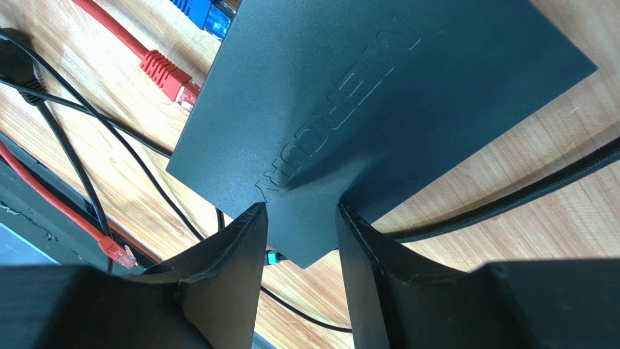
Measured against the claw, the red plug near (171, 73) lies left.
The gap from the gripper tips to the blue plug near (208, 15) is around 0.09 meters.
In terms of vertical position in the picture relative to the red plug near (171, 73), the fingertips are further down.
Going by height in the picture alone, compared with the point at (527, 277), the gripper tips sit higher.
